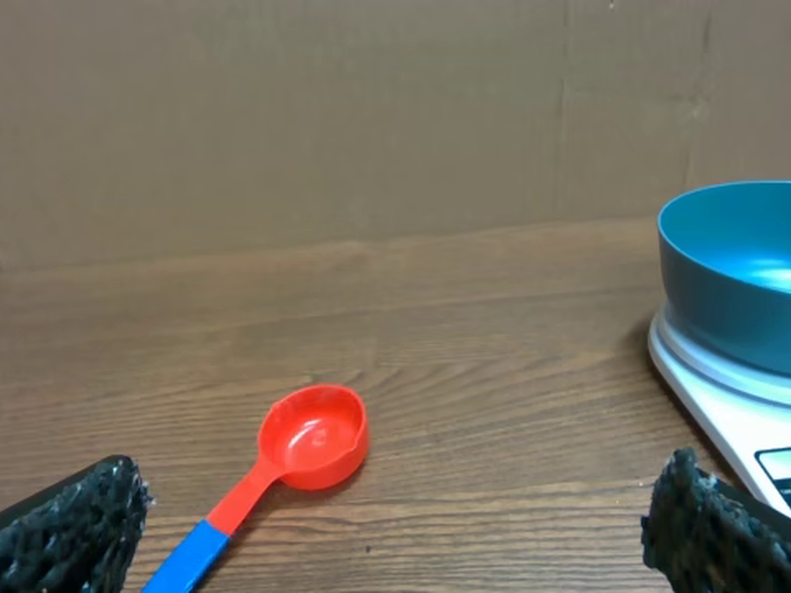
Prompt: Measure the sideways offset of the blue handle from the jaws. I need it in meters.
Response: 0.100 meters to the left or so.

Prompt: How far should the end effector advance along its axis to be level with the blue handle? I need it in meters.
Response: Looks like 0.103 meters.

